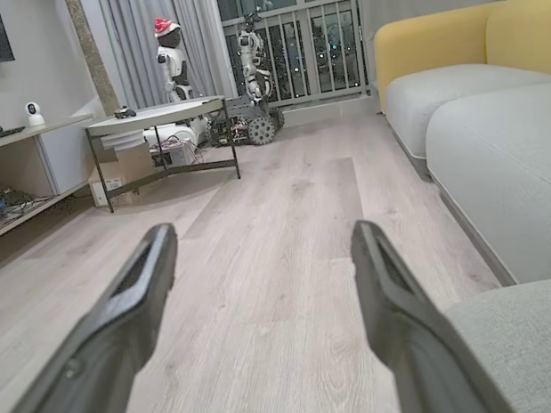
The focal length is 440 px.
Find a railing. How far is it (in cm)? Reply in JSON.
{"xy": [311, 30], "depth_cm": 375.0}
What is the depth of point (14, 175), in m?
2.136
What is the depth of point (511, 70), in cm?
185.0
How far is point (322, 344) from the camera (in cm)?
95.8
